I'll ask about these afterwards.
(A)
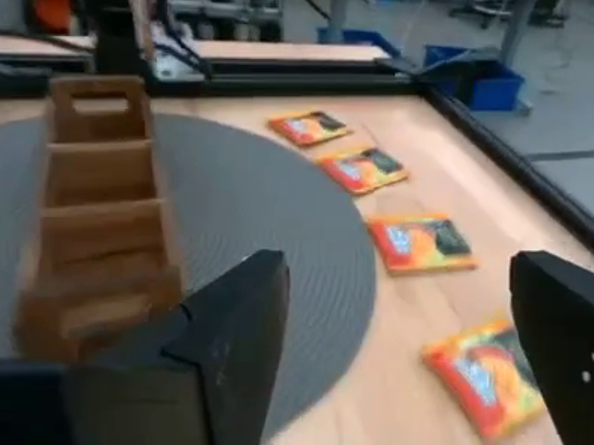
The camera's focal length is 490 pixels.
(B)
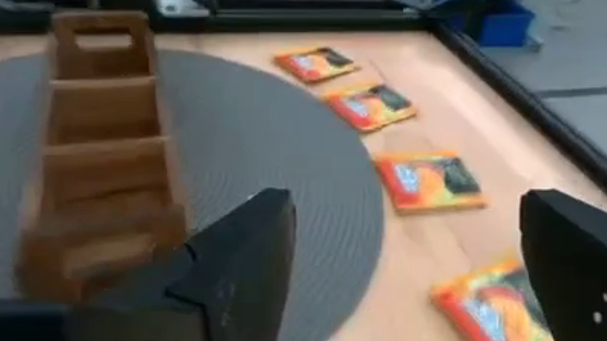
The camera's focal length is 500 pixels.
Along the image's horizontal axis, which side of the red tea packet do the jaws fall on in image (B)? left
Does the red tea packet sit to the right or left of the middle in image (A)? right
